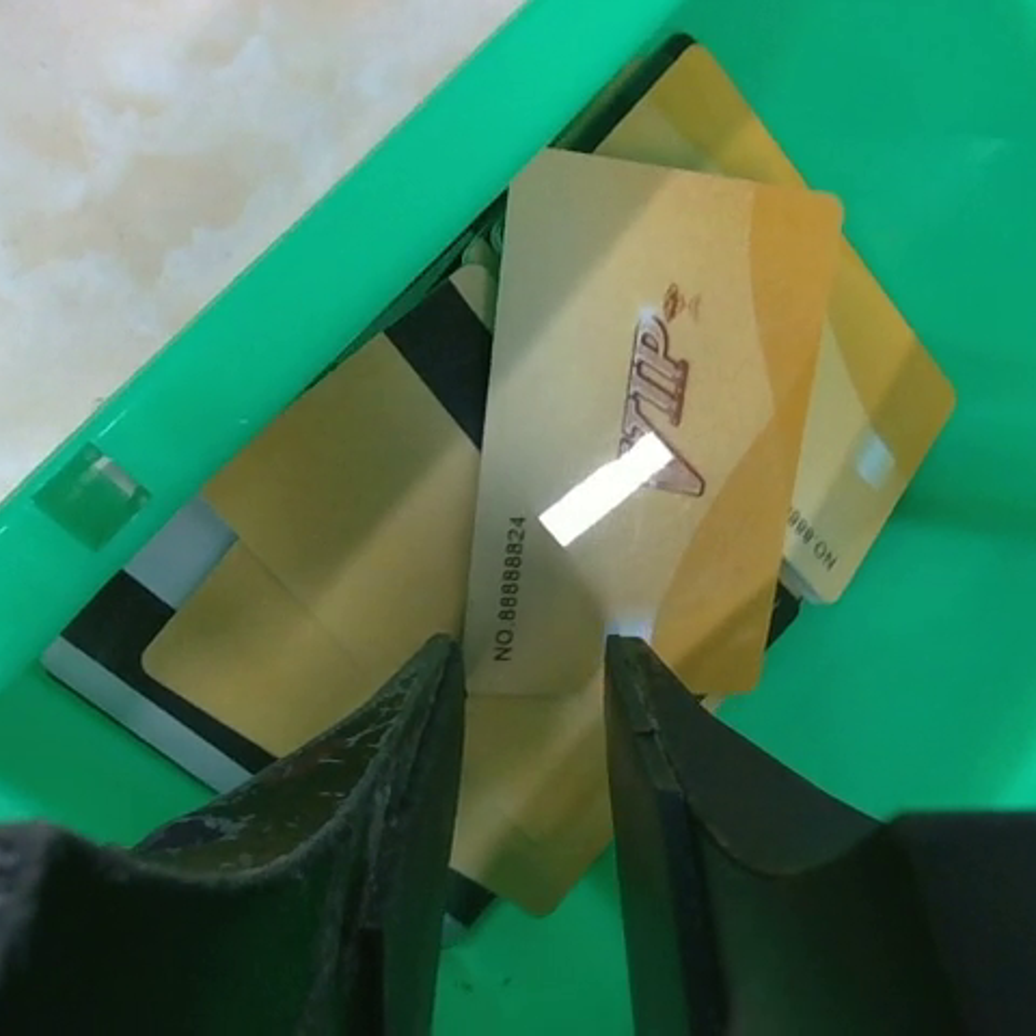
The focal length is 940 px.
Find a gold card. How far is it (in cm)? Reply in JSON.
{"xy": [665, 270], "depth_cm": 14.0}
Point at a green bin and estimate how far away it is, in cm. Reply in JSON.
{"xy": [959, 108], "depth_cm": 12.8}
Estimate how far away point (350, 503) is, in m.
0.137
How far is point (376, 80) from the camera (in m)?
0.157
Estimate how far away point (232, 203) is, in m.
0.150
